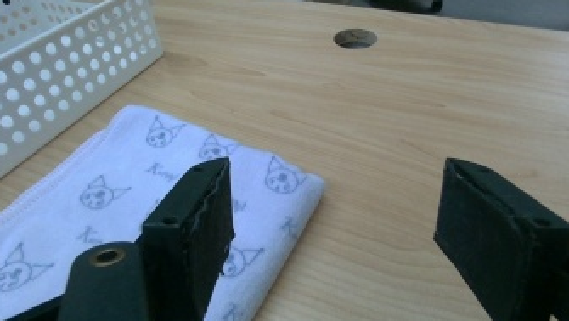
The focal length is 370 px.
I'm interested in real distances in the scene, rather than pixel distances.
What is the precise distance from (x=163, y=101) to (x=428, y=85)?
0.251m

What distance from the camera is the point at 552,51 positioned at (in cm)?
35.8

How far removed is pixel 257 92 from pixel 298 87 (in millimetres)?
39

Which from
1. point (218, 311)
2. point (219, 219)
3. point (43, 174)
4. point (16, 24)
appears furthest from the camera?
point (16, 24)

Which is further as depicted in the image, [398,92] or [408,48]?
[408,48]

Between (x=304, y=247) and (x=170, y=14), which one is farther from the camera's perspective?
(x=170, y=14)

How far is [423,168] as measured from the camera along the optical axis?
0.868 ft

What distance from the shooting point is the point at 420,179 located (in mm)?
258

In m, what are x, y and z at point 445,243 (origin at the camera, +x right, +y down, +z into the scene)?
(0.042, 0.022, 0.094)

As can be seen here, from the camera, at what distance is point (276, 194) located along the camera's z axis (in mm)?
225

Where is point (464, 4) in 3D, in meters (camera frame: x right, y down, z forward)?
(0.864, -0.750, 1.714)

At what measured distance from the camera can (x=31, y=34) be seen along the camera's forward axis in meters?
0.475

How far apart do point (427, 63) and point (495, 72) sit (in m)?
0.064

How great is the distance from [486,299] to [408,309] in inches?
5.12

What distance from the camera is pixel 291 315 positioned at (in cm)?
20.0

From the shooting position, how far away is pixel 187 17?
496 millimetres

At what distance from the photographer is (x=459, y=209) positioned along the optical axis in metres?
0.087

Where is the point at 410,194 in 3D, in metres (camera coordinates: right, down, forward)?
(0.087, 0.023, 0.249)

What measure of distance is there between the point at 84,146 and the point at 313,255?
0.639ft

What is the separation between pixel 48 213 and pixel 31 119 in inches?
4.46

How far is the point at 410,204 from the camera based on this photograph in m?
0.243

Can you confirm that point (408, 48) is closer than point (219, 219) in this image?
No

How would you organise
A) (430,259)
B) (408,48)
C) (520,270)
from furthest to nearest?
(408,48) > (430,259) > (520,270)
